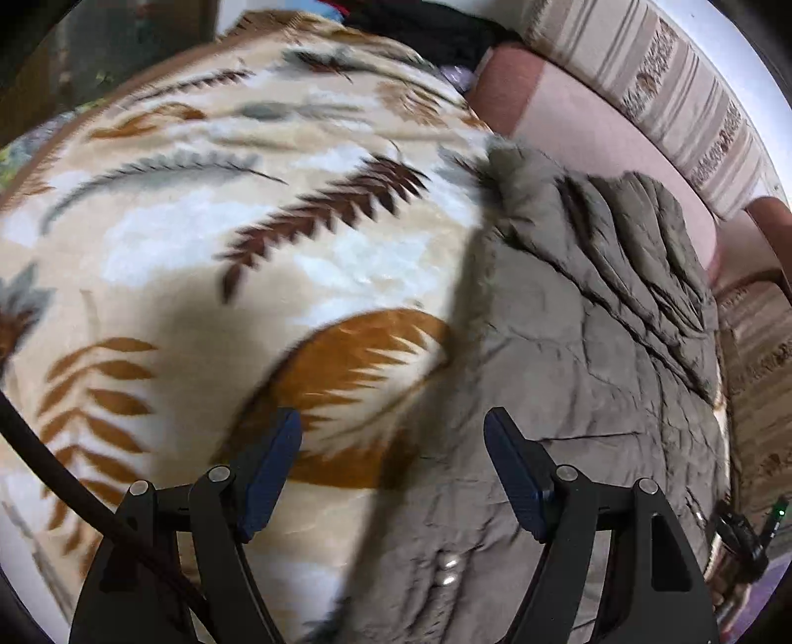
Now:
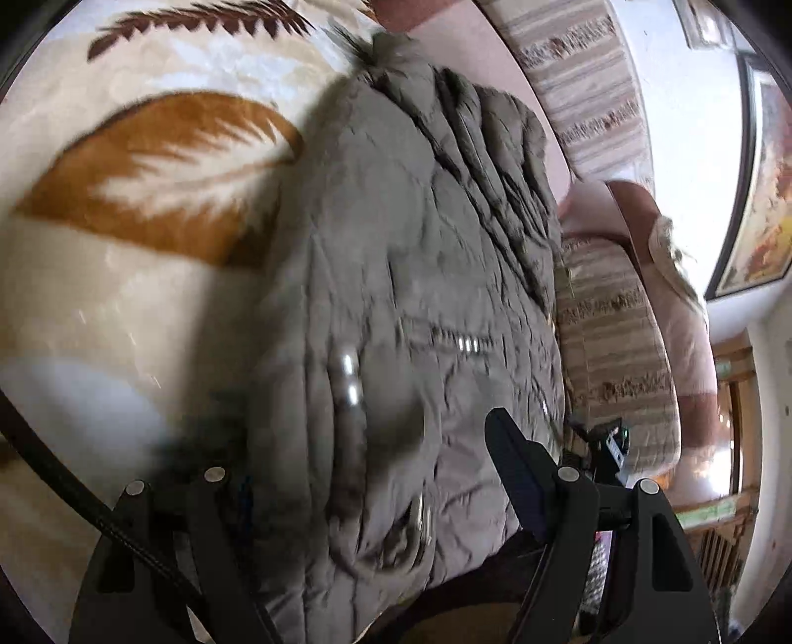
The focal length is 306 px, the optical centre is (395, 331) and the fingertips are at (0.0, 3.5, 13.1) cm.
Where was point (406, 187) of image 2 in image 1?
[554, 367]
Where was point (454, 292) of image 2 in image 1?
[600, 455]
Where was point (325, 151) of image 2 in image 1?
[468, 370]
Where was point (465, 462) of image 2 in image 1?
[593, 603]
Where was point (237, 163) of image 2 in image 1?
[397, 388]
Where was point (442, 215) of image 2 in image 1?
[594, 372]
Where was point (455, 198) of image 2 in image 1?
[607, 340]
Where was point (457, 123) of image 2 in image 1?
[594, 255]
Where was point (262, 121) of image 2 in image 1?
[410, 331]
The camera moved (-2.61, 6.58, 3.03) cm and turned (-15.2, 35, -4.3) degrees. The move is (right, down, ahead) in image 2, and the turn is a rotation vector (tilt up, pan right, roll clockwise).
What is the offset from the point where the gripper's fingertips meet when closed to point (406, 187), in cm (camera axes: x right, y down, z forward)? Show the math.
In image 1: (554, 367)
Lens distortion: too large to triangulate
Depth by eye ≈ 17.8 cm
Right of the camera ≈ 0.7 cm
Down from the camera ≈ -9.1 cm
From the fingertips = (right, down, depth) − fingertips = (0.7, -9.1, 17.8) − (0.0, 3.5, 13.1) = (0.7, -12.6, 4.7) cm
Is that point where the fingertips would close? no
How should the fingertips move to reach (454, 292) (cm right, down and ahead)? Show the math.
In image 1: (600, 455)
Lens distortion: too large to triangulate
Depth by eye ≈ 19.9 cm
Right of the camera = (x − centre x) × depth / focal length = (454 − 395) × 19.9 / 306 = 3.8 cm
Down from the camera = (y − centre y) × depth / focal length = (292 − 331) × 19.9 / 306 = -2.5 cm
From the fingertips = (right, down, depth) − fingertips = (3.8, -2.5, 19.9) − (0.0, 3.5, 13.1) = (3.8, -6.0, 6.8) cm
Is that point where the fingertips would close? no
